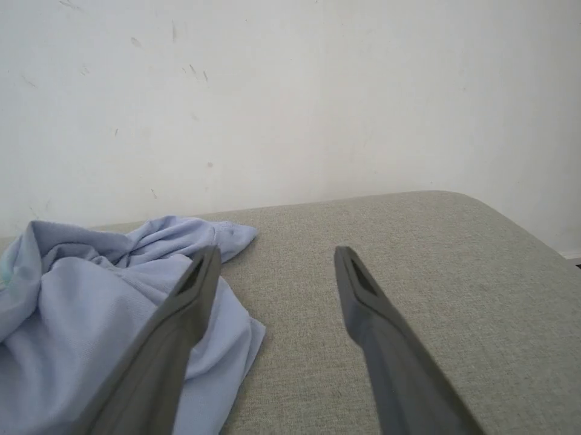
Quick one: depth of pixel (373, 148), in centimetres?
~56.7 cm
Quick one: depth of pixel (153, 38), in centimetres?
~44.8 cm
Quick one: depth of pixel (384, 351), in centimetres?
~7.0 cm
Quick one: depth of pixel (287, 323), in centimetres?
~25.7 cm
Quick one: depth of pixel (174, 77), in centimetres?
~47.9 cm
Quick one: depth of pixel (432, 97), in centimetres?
~52.6 cm
